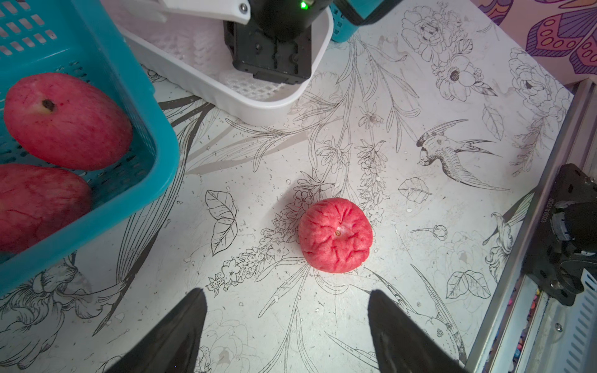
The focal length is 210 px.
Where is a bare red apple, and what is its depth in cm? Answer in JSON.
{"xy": [65, 121], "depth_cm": 15.7}
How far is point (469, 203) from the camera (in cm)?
29.2
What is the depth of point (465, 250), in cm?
27.4
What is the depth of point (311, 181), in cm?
25.8
